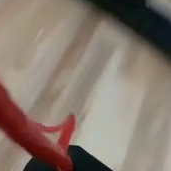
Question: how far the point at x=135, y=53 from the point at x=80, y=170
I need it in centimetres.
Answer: 37.5cm

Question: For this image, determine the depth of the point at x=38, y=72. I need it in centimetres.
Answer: Around 34.0cm.

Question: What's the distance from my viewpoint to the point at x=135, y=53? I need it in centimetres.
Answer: Around 44.6cm.

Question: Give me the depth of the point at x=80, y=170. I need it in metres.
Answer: The depth is 0.082m.

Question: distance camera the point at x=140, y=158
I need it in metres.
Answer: It's about 0.340m away.

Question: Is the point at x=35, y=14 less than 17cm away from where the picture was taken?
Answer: no

